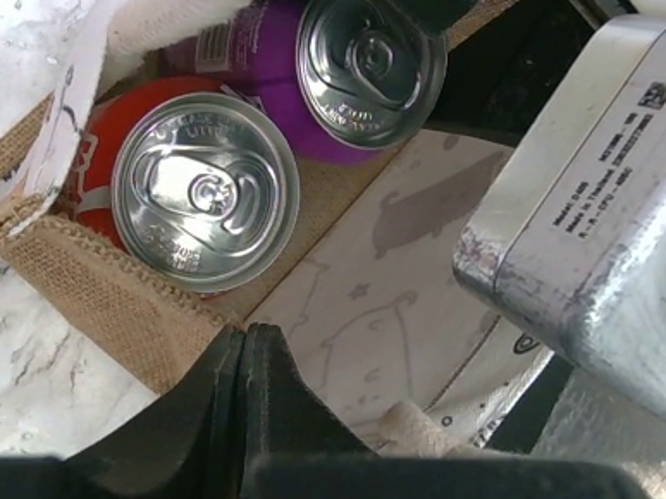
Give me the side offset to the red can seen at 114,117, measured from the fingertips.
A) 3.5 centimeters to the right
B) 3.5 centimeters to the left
B
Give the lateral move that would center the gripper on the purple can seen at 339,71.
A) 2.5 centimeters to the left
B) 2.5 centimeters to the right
B
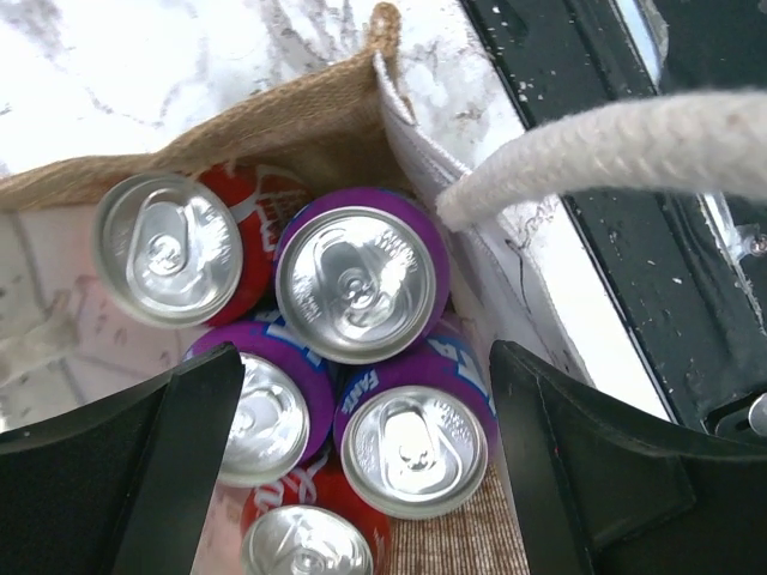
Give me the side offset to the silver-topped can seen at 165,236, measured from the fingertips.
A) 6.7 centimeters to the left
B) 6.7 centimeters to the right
A
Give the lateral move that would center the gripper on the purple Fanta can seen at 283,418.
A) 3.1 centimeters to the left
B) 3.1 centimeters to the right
A
